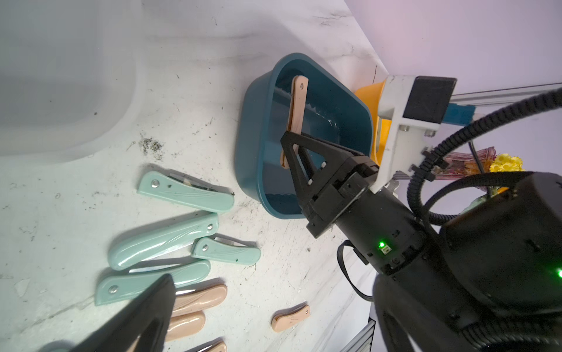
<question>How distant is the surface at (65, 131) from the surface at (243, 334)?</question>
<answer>The direct distance between the surface at (243, 334) and the surface at (65, 131) works out to 300 millimeters.</answer>
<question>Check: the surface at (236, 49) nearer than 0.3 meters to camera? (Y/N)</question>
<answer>Y</answer>
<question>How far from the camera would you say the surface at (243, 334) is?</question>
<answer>The surface at (243, 334) lies at roughly 282 millimeters from the camera.</answer>
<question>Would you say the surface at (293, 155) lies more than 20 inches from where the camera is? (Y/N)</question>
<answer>N</answer>
